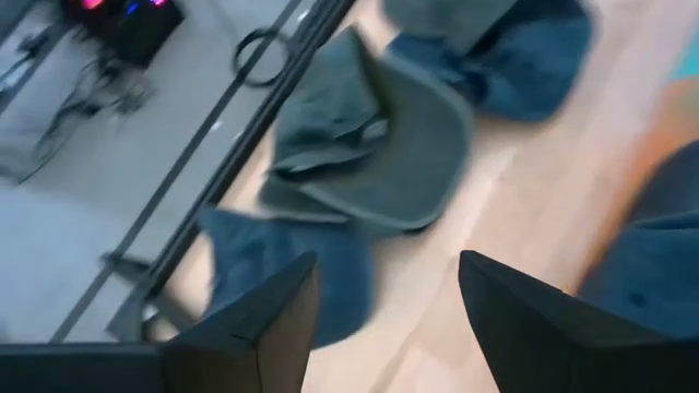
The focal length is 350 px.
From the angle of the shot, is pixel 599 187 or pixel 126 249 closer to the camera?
pixel 599 187

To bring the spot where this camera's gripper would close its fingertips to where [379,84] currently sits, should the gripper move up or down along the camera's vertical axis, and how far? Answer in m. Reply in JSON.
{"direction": "up", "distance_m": 0.139}

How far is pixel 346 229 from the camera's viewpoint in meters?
0.357

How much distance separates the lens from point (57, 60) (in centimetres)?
236.6

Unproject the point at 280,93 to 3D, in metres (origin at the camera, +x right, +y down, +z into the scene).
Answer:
(-0.099, -0.146, 0.482)

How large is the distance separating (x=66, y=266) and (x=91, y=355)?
217.8 centimetres

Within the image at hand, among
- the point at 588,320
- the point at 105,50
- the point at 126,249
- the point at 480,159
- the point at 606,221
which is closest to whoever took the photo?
the point at 588,320

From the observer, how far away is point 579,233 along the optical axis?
0.326 m

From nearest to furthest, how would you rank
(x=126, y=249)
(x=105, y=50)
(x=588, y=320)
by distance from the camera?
(x=588, y=320), (x=126, y=249), (x=105, y=50)

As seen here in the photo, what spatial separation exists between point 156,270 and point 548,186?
0.461 meters

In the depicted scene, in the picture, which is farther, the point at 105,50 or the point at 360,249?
the point at 105,50

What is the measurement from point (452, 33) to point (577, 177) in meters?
0.209

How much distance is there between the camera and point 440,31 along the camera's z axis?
0.422 metres

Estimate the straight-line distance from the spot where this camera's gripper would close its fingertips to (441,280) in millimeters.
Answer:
260

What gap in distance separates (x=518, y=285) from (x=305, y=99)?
1.208ft

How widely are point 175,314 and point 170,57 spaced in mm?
2184

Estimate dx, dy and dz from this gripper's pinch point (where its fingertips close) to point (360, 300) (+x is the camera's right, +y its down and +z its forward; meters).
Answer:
(-0.002, 0.081, 0.244)

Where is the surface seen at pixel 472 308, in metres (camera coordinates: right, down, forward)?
(0.033, 0.029, 0.096)

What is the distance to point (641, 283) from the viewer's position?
233mm

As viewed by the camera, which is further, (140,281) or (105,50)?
(105,50)

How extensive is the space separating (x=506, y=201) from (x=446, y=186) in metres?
0.062

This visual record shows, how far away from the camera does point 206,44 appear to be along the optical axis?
81.85 inches

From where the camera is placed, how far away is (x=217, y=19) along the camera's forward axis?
213.9cm

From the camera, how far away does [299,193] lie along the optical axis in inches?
13.70

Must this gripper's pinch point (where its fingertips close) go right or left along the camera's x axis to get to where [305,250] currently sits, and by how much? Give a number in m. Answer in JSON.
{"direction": "left", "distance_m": 0.057}

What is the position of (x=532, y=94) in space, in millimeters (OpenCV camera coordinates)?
(189, -111, 369)

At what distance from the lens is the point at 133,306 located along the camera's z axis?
419 millimetres
